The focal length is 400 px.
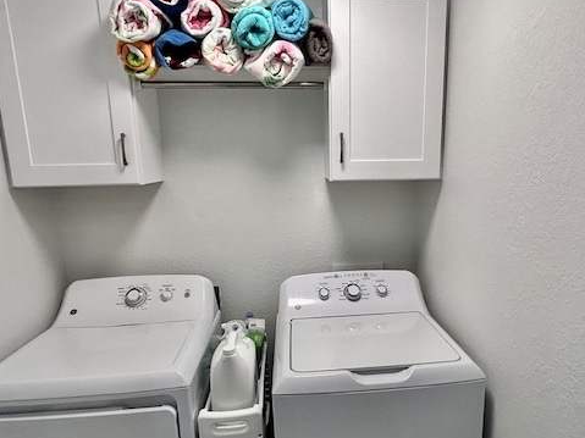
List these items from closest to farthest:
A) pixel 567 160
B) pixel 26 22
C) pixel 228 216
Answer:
pixel 567 160 → pixel 26 22 → pixel 228 216

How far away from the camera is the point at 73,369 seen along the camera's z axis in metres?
1.30

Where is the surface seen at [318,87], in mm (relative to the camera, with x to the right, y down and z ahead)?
(116, -557, 1716)

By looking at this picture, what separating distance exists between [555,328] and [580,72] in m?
0.61

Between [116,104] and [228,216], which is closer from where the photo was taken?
[116,104]

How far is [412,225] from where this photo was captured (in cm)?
200

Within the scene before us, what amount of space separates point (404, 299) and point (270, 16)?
124 centimetres

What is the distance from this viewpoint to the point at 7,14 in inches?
58.6

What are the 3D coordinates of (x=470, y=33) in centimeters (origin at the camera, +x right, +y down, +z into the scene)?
(62, -64, 135)

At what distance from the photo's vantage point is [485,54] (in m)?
1.26

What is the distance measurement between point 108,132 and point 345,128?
0.89 meters

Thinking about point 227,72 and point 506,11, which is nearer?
point 506,11

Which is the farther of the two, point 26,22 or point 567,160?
point 26,22

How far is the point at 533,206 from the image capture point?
3.31 feet

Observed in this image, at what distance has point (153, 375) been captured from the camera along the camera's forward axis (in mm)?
1220

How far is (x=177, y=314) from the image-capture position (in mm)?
1716

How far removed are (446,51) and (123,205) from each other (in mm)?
1560

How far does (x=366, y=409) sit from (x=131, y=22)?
1.49m

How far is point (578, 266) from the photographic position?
838mm

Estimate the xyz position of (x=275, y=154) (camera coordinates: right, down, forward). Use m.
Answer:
(-0.07, -0.30, 1.92)

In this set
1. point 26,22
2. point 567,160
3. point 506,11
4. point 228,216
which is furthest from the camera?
point 228,216

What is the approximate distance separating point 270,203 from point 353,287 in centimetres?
58

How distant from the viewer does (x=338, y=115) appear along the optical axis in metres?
1.56
